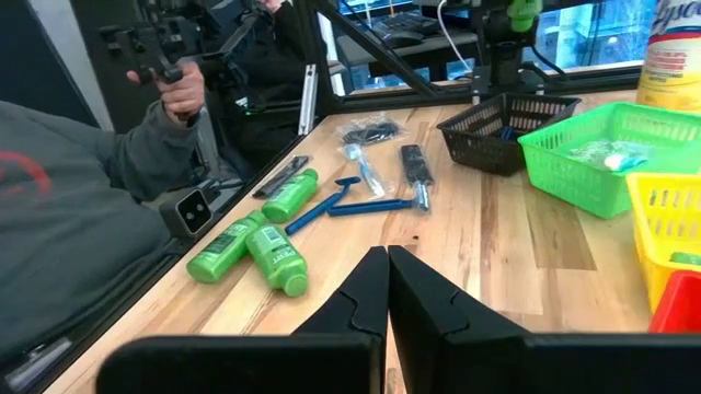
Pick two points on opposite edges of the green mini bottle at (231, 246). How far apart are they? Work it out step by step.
Real size ~ 9.7 cm
Endpoints: (195, 279), (265, 217)
Size in pixels = sqrt((265 - 195)**2 + (279 - 217)**2) = 94 px
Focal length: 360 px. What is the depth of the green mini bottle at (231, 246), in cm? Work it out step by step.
Distance = focal length * real size / size in pixels = 360 * 9.7 / 94 = 37.1 cm
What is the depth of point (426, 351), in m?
0.067
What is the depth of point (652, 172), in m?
0.292
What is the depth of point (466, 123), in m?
0.477
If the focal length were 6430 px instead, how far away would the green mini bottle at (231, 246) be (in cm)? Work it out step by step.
Distance = focal length * real size / size in pixels = 6430 * 9.7 / 94 = 663.5 cm
